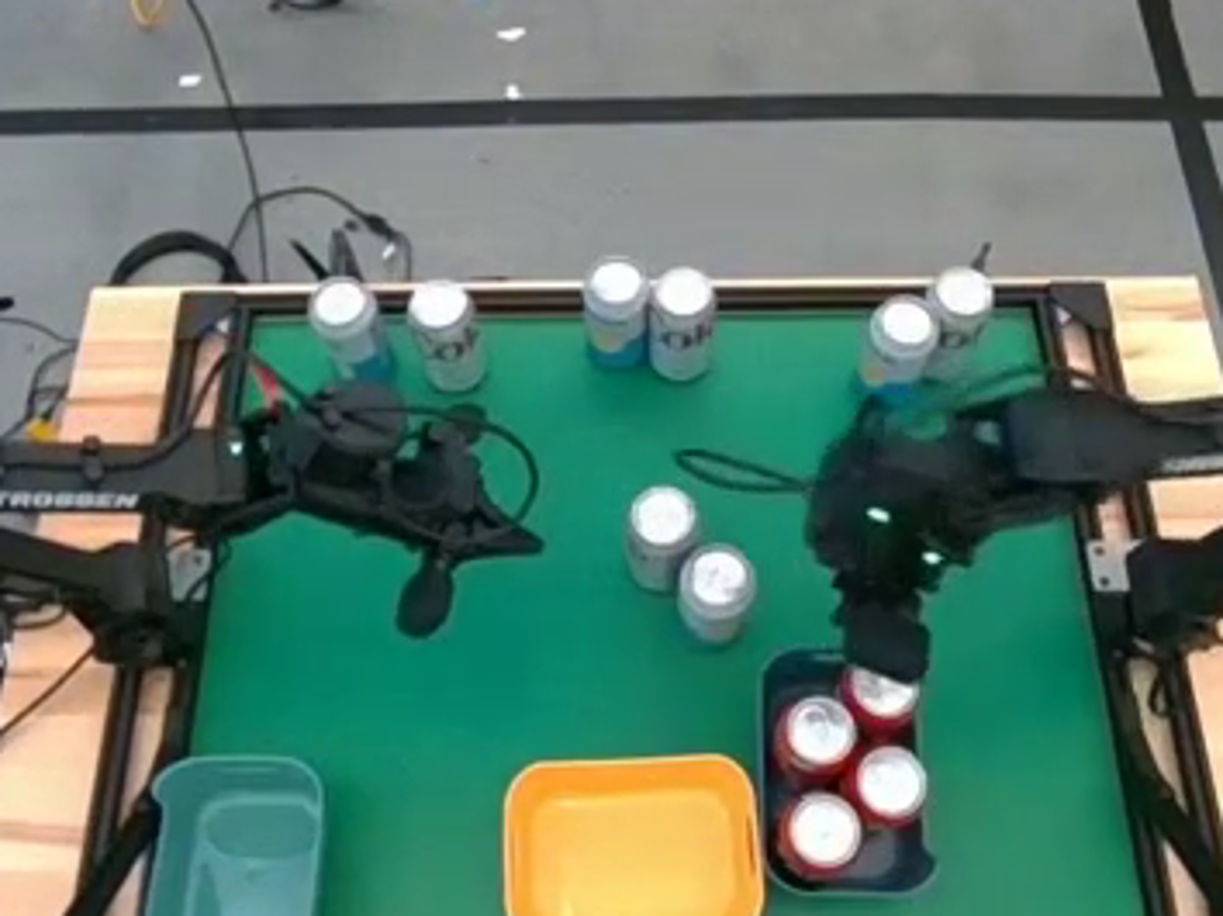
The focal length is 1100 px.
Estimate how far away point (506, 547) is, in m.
0.89
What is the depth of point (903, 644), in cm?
75.6
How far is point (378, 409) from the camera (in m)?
0.78
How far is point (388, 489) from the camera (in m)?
0.83
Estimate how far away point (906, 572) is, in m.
0.78
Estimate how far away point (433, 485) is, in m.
0.80
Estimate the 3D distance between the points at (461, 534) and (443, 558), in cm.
2.3
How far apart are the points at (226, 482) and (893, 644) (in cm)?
47.7
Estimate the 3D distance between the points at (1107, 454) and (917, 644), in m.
0.19
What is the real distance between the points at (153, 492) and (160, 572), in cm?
19.8
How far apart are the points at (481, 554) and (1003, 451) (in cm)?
42.1
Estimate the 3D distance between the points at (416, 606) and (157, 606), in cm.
25.4
